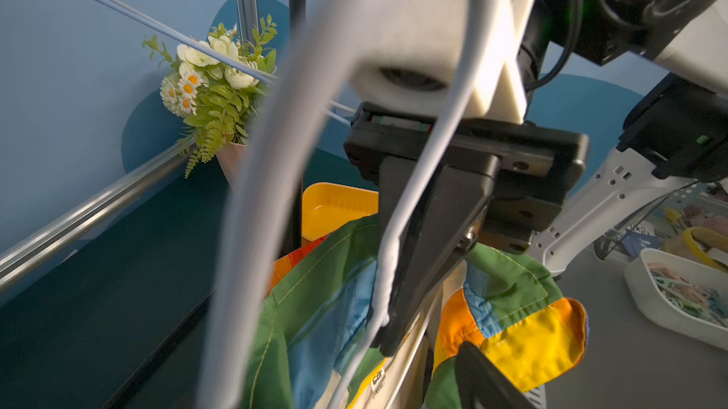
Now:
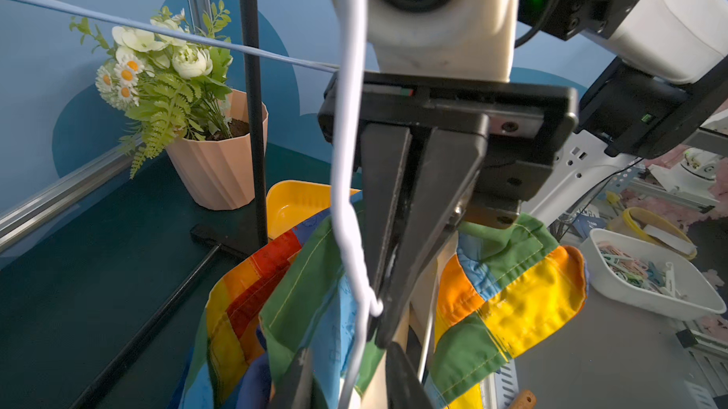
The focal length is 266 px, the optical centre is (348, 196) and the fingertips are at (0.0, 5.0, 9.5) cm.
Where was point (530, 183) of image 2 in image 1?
[541, 217]
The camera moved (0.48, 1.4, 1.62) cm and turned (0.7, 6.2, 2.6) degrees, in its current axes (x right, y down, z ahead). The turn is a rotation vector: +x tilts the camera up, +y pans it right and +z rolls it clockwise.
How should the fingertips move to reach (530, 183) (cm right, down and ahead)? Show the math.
Match in image 1: (541, 217)
Lens distortion: small, but non-square pixels can throw off triangulation
Depth by eye ≈ 11.8 cm
Right of the camera = (x − centre x) × depth / focal length = (530 − 348) × 11.8 / 266 = 8.1 cm
Down from the camera = (y − centre y) × depth / focal length = (183 − 196) × 11.8 / 266 = -0.6 cm
From the fingertips = (right, down, depth) − fingertips = (8.1, -0.6, 11.8) − (0.0, 5.0, 9.5) = (8.1, -5.6, 2.3) cm
Is that point where the fingertips would close? no
